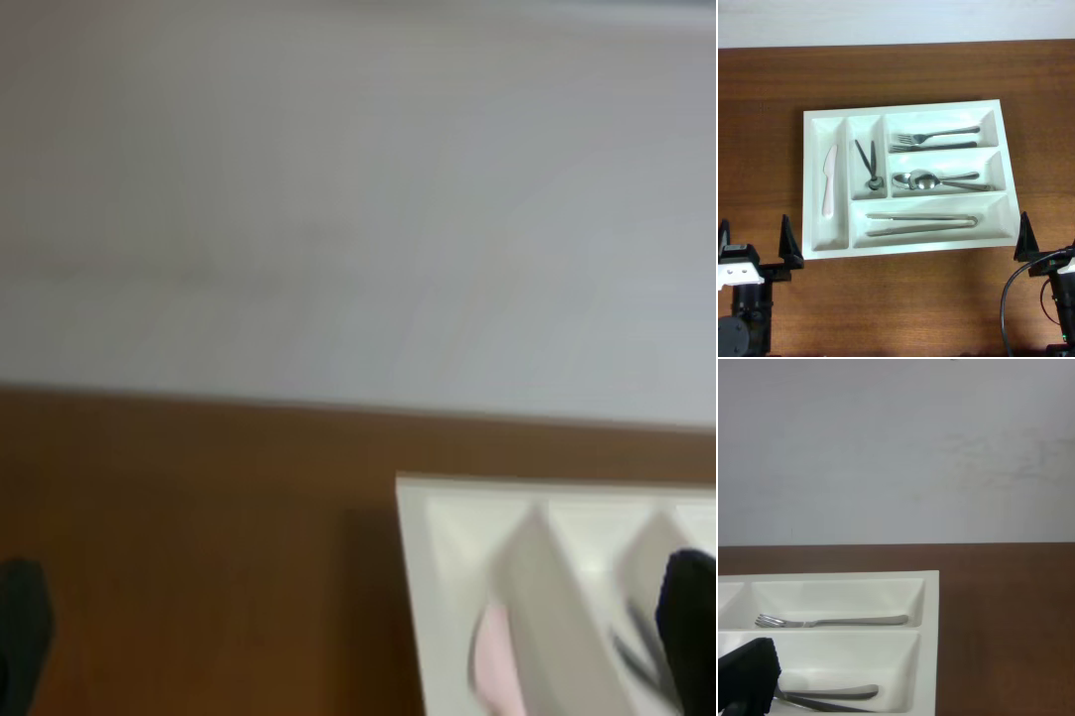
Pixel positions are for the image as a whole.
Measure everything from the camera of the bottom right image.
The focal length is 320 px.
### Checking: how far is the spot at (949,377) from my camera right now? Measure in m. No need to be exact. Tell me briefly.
The estimated depth of the spot at (949,377) from the camera is 0.51 m.

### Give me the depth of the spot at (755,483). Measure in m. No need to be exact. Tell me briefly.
From the lens, the spot at (755,483) is about 0.66 m away.

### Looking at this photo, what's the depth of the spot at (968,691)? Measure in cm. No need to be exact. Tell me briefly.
From the lens, the spot at (968,691) is about 31 cm away.

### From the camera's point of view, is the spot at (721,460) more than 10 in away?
yes

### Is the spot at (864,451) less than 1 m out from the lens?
yes

